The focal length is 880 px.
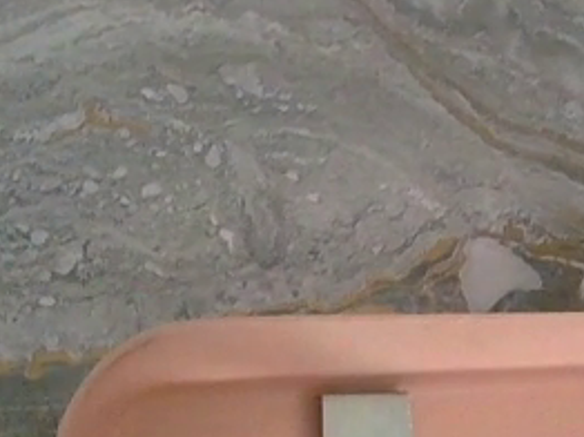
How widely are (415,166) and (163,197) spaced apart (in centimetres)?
6.0

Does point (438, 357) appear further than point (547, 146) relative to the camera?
No

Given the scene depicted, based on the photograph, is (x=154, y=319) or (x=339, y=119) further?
(x=339, y=119)

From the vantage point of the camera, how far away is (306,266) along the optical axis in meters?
0.199

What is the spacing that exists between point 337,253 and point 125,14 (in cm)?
7.3

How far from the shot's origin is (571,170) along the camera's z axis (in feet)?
0.731

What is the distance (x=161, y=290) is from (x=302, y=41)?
0.070 meters

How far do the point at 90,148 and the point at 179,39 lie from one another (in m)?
0.034

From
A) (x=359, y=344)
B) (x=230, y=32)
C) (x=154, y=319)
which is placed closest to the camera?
(x=359, y=344)

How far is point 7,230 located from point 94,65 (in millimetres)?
41

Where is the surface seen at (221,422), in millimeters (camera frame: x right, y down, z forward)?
(-14, 41, 183)

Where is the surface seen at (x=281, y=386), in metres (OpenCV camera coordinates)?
(-0.002, 0.035, 0.186)

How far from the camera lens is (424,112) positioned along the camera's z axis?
21.7 centimetres

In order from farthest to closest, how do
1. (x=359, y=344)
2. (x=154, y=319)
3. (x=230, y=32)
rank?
(x=230, y=32)
(x=154, y=319)
(x=359, y=344)

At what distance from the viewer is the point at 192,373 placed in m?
0.168

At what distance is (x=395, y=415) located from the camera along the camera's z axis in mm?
187

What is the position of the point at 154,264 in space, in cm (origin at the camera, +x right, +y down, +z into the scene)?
(-2.8, 0.9, 19.2)

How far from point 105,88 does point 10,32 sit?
0.077ft

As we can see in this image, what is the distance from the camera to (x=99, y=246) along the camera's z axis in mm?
190

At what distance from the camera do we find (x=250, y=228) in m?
0.199

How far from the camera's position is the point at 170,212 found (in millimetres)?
196

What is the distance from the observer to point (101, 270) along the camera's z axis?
0.189 meters

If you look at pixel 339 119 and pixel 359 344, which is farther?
pixel 339 119
